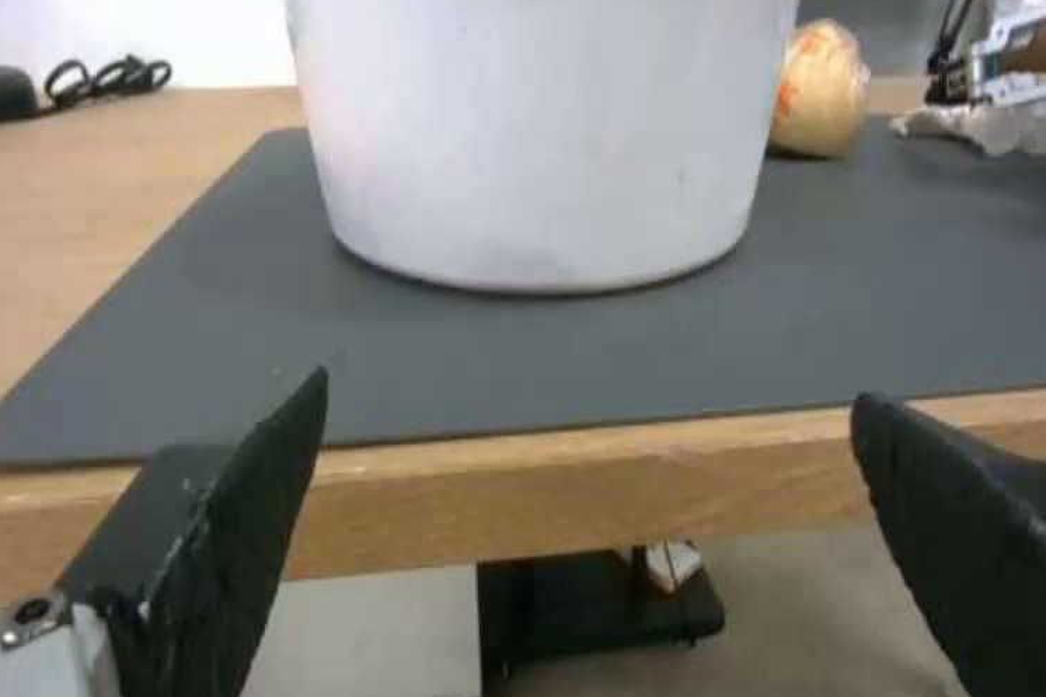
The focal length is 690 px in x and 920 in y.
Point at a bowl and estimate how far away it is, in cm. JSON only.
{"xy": [534, 87], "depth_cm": 19.8}
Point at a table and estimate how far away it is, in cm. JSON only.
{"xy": [31, 243], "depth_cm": 29.2}
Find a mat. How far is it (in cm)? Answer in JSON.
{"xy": [843, 285], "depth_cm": 24.6}
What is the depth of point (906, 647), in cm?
122.6
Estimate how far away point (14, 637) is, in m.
0.070
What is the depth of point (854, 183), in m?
0.368
